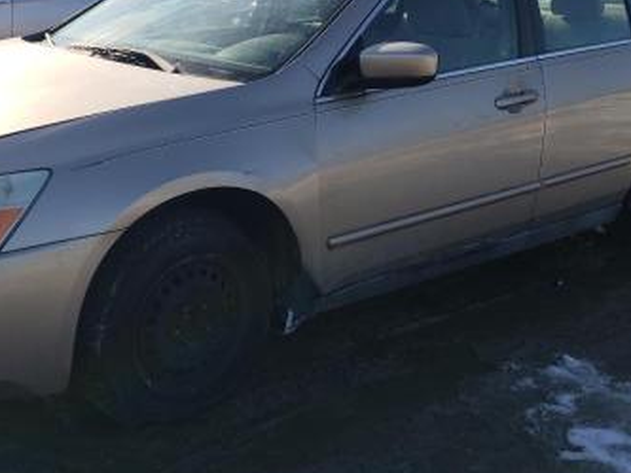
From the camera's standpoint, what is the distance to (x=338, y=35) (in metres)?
3.47

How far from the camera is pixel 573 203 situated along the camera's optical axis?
14.8 ft

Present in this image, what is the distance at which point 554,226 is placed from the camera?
447 cm

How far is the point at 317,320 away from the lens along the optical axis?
13.7 feet

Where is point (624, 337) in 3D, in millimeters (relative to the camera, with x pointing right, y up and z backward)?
(1306, -427, -4155)

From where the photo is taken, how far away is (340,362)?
3787mm

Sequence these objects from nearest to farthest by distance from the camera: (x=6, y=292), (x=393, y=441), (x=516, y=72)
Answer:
1. (x=6, y=292)
2. (x=393, y=441)
3. (x=516, y=72)

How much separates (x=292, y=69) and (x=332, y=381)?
3.86ft

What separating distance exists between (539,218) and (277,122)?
1626mm

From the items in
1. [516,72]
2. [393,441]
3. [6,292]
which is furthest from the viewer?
[516,72]

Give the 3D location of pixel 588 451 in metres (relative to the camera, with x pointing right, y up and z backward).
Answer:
(0.89, -0.70, -3.21)

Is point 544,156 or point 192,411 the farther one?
point 544,156

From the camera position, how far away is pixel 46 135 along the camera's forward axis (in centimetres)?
281

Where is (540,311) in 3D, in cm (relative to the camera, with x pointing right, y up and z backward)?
(101, -33, -438)

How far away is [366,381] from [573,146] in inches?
60.5

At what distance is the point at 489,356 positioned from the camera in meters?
3.88

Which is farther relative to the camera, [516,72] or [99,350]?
[516,72]

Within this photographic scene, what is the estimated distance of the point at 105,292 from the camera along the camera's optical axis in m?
2.88

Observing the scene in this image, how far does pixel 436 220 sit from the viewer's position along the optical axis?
12.5 ft

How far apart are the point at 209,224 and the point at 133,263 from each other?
311mm

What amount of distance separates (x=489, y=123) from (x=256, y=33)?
1.03 m

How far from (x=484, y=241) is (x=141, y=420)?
1.72 metres
